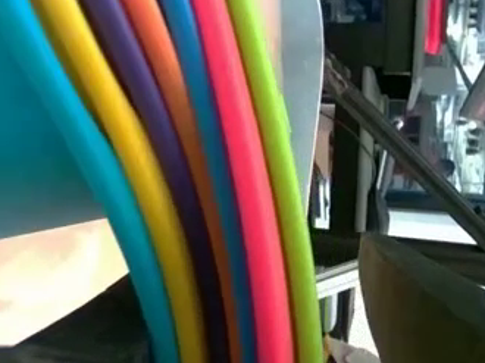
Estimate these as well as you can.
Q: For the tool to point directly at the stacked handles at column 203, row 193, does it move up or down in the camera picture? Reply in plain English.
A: To point right at the stacked handles at column 203, row 193, the image-frame shift for the gripper is up.
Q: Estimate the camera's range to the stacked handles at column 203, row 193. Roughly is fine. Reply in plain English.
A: The stacked handles at column 203, row 193 lies at roughly 7 centimeters from the camera.
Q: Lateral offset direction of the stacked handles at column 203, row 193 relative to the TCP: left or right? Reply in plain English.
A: To reach the stacked handles at column 203, row 193, the hand has to go left.
